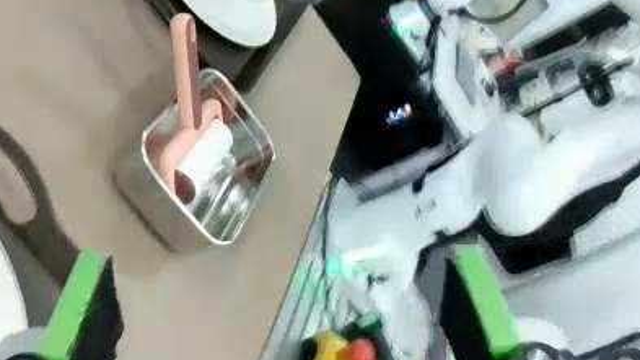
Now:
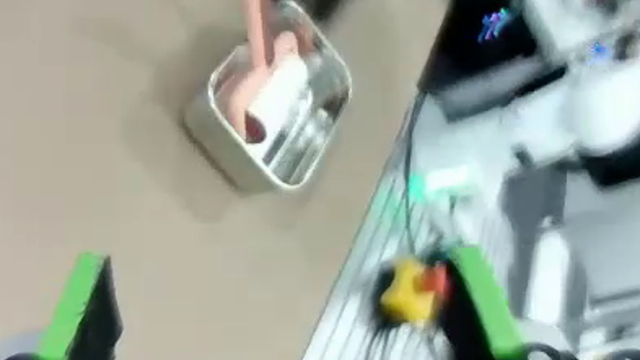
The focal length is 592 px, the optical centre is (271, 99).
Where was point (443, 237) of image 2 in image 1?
[362, 315]
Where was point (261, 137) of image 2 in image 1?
[191, 196]
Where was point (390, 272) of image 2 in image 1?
[312, 349]
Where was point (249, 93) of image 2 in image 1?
[179, 152]
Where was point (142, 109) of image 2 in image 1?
[71, 165]
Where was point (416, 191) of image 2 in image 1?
[333, 270]
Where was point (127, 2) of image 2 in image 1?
[57, 58]
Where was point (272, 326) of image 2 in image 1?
out of view
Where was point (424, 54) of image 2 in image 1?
[338, 131]
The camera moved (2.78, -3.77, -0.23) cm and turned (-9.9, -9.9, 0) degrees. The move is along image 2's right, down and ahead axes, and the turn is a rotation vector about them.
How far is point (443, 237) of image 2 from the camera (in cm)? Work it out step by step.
In image 1: (362, 315)
Lens distortion: too large to triangulate
Estimated depth ≈ 97.0 cm
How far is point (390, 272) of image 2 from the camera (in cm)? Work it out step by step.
In image 1: (312, 349)
Lens distortion: too large to triangulate
Estimated depth ≈ 87.7 cm
